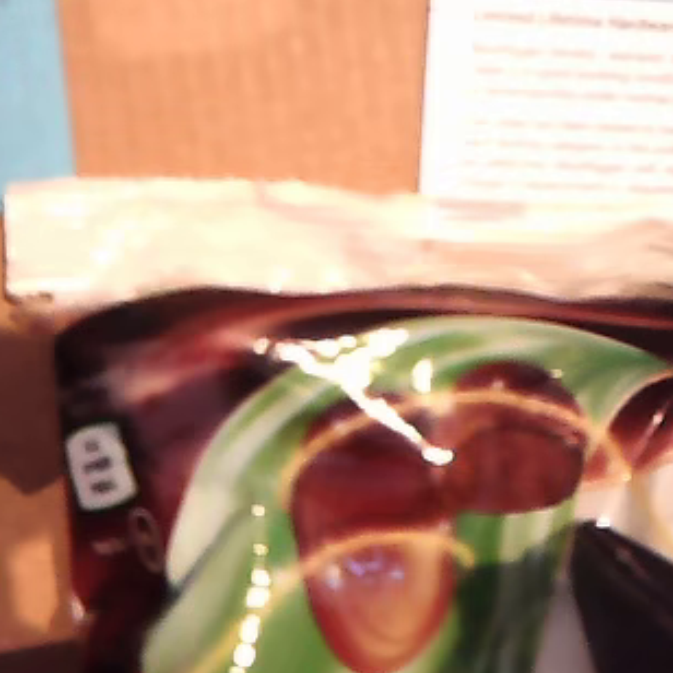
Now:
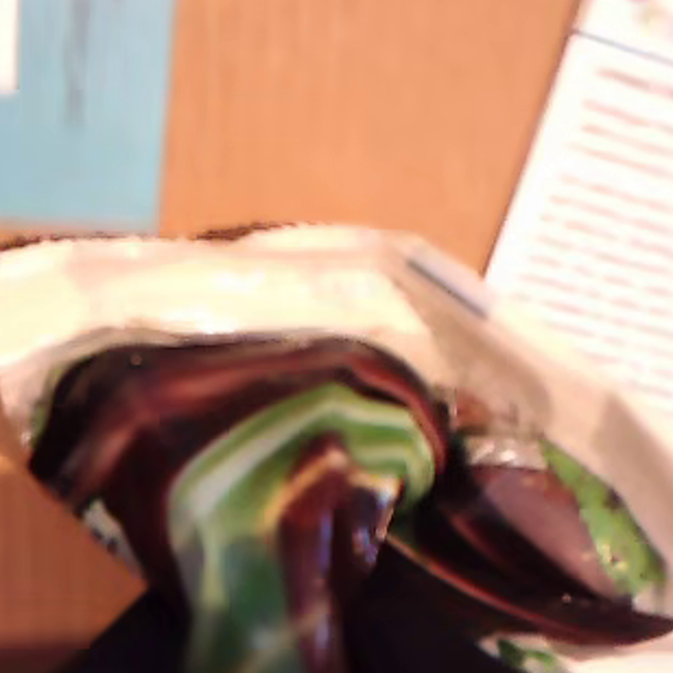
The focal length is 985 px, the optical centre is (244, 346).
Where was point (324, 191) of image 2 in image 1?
[228, 151]
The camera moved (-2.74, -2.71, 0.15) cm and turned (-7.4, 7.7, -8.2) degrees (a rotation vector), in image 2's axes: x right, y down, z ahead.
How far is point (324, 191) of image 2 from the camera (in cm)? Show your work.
Same point in image 1: (228, 151)
Lens distortion: small
Corrected for the turn = (228, 151) rotated by (7.4, -7.7, 8.2) degrees = (131, 2)
Shift in x = 131 - 324 = -193 px
Pixels from centre = 131 - 244 = -113 px
Depth = (focal length × move right - pixels from centre × move ahead) / shift = (985 × (-2.74) - (-113) × 0.15) / (-193) = (-2698.9 - (-16.95)) / (-193) = -2681.95 / (-193) = 13.9 cm
